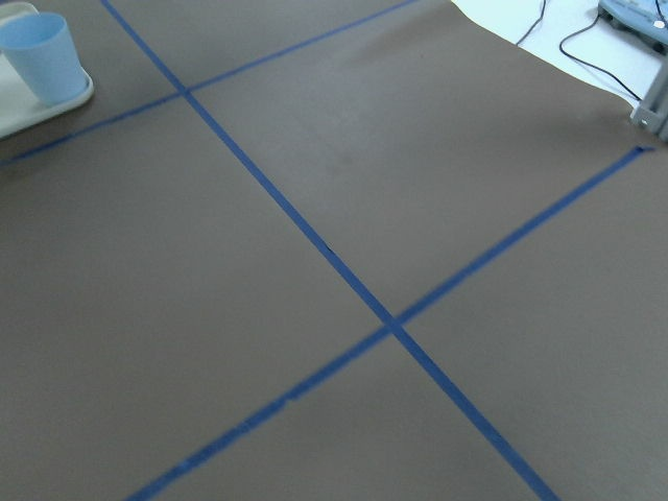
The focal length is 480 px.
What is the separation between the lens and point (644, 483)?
0.317 m

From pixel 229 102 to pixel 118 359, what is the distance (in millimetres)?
334

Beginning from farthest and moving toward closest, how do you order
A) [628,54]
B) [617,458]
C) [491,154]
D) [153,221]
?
[628,54]
[491,154]
[153,221]
[617,458]

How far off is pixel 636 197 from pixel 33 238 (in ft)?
1.914

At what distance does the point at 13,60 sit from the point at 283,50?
0.315 metres

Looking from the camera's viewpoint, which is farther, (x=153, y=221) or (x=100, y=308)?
(x=153, y=221)

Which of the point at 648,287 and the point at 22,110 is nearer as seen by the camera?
the point at 648,287

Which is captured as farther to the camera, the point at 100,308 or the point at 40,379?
the point at 100,308

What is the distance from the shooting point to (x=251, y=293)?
41.5 cm

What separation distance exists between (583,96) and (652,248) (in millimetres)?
229

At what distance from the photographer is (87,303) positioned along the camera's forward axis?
1.355 feet

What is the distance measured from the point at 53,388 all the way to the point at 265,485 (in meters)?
0.181

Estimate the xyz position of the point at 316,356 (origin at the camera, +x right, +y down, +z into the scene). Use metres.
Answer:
(-0.014, 0.084, 0.378)

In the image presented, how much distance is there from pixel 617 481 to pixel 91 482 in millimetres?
352

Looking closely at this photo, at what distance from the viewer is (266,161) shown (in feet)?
1.699

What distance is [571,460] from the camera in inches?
12.87

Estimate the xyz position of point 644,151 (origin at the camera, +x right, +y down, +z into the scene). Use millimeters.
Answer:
(329, -103, 512)

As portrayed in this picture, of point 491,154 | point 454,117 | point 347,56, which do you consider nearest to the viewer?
point 491,154

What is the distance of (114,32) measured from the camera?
0.689 metres

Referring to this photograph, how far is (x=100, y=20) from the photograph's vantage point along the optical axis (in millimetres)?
713

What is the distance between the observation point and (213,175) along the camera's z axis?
50.5cm

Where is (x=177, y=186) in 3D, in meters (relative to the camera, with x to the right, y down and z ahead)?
(-0.162, -0.064, 0.497)

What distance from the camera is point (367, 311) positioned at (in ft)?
1.317
